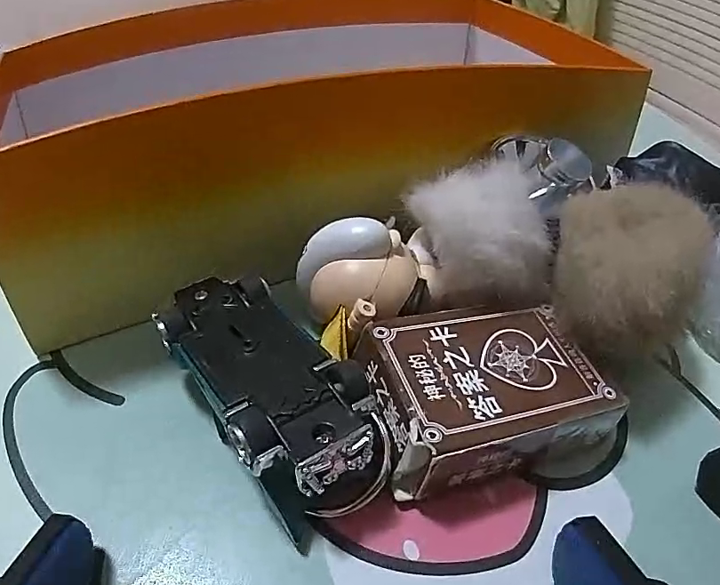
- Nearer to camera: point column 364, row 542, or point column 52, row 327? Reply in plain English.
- Going with point column 364, row 542.
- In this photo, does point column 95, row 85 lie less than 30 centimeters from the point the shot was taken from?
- yep
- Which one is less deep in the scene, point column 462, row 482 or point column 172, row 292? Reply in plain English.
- Point column 462, row 482 is in front.
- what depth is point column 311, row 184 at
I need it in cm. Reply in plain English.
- Estimated at 14.7 centimeters.
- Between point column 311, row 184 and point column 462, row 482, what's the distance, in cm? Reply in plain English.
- Looks like 8.6 centimeters.
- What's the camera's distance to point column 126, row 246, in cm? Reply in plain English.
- About 13.3 centimeters.
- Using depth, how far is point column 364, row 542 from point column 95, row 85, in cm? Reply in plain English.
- 20.9 centimeters
